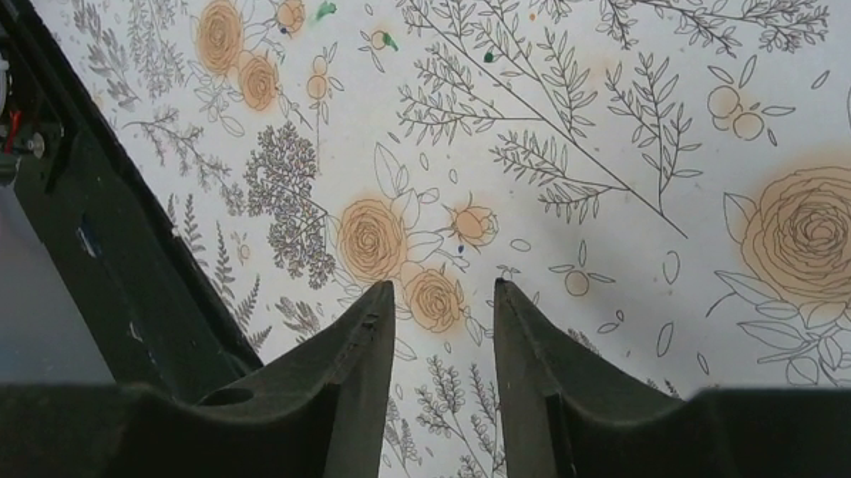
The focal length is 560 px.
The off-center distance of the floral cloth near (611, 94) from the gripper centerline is 5.6 centimeters right.
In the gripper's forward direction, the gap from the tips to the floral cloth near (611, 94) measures 7.4 centimeters.
